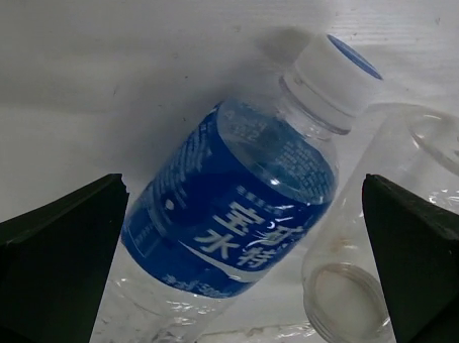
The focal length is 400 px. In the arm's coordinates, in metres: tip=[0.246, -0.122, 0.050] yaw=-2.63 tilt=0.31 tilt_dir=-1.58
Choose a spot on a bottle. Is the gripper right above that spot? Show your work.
Bottle: pixel (249, 183)
Spot straight below the gripper: (242, 181)
Gap right in the picture ~ 0.002 m
Gap up in the picture ~ 0.012 m
Picture right, in the arm's axes = (cos(yaw), sin(yaw)) = (cos(-2.63), sin(-2.63)) = (-0.872, -0.490)
Picture up, in the arm's axes = (-sin(yaw), cos(yaw)) = (0.490, -0.872)
Move = gap right * picture right + gap up * picture up = 0.002 * (-0.872, -0.490) + 0.012 * (0.490, -0.872) = (0.004, -0.011) m
New position = tip + move = (0.246, -0.122) + (0.004, -0.011) = (0.250, -0.133) m
Length of the move = sqrt(0.004**2 + (-0.011)**2) = 0.012 m
Lined up (within 0.02 m)? 0.012 < 0.02, so yes
